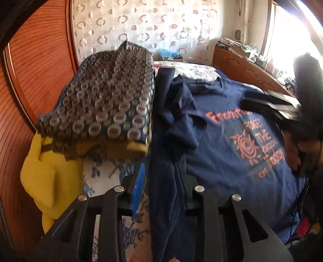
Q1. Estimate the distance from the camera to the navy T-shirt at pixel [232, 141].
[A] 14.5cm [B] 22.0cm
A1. B

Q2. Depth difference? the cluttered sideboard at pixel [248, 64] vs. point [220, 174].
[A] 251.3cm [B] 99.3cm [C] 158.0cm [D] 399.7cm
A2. B

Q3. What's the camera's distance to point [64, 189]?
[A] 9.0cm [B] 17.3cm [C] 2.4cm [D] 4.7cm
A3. B

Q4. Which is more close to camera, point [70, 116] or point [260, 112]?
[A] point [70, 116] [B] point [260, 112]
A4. B

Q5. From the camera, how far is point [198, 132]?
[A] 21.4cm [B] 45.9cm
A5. A

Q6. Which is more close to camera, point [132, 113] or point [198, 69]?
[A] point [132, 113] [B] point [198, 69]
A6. A

